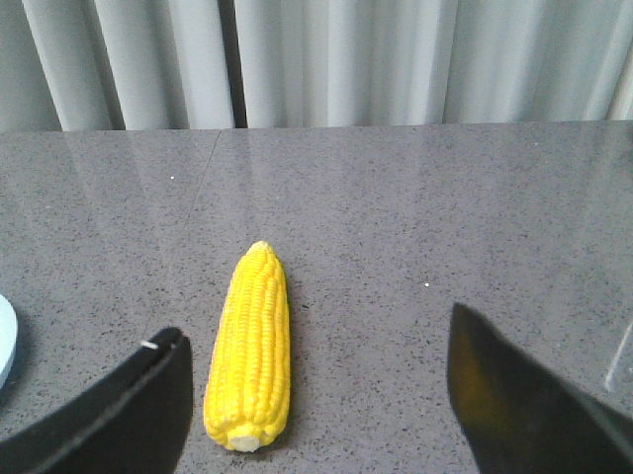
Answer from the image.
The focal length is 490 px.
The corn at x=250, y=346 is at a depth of 30.4 cm.
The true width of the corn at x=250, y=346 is 5.0 cm.
